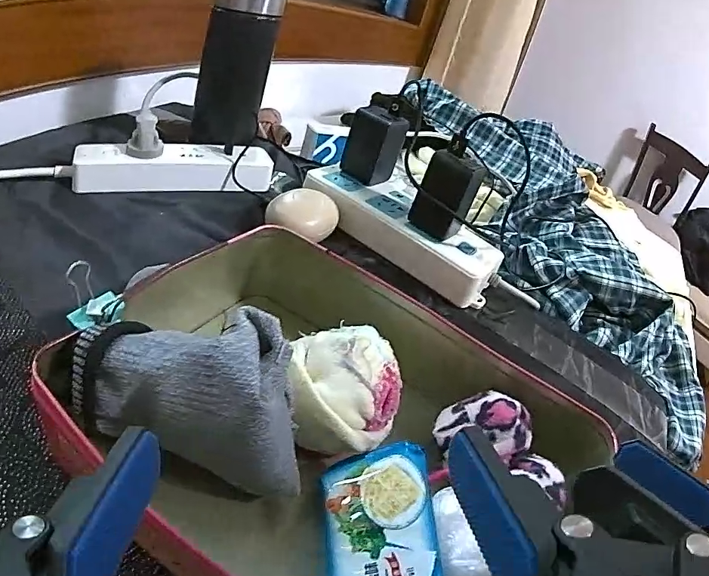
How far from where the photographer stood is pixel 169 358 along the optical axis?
6.34 inches

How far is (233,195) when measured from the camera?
41.1 cm

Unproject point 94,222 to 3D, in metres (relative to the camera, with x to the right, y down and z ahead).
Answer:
(-0.201, -0.054, 0.319)

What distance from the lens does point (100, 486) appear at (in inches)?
3.25

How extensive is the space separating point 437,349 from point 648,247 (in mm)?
791

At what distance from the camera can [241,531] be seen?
0.18m

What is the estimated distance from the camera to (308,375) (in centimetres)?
21.7

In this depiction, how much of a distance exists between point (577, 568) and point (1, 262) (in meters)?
0.34

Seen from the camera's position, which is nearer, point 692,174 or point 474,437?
point 474,437

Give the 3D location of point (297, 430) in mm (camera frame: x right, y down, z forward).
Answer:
(-26, 66, 207)

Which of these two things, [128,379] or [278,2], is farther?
[278,2]

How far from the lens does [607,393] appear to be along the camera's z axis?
34.9 centimetres

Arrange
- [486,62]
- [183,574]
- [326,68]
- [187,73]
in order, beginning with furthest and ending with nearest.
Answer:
[486,62] → [326,68] → [187,73] → [183,574]

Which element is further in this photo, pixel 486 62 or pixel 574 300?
pixel 486 62

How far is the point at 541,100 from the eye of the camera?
2237mm

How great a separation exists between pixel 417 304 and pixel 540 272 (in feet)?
0.88

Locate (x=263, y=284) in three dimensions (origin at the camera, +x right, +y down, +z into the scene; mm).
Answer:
(-59, -2, 302)

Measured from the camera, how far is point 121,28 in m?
0.43

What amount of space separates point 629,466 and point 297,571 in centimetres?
15.1

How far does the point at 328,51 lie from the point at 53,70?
21.80 inches

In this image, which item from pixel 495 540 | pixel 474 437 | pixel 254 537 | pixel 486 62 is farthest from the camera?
pixel 486 62

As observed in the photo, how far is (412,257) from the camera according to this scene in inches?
15.06

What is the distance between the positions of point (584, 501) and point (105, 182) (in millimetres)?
400
